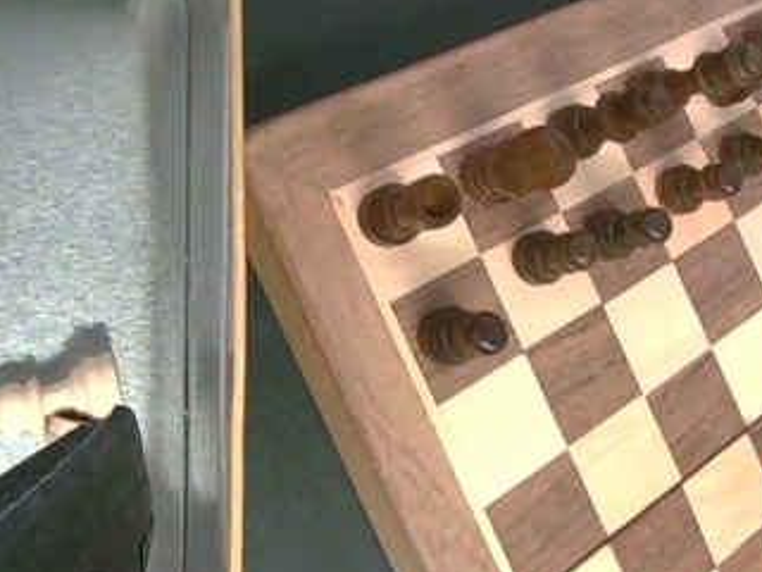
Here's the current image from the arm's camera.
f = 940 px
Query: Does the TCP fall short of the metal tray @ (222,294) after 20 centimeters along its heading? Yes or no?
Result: no
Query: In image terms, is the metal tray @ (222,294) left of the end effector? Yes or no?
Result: yes
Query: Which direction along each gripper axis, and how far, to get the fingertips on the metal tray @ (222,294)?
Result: 5.4 centimeters to the left; 4.5 centimeters down; 9.9 centimeters forward
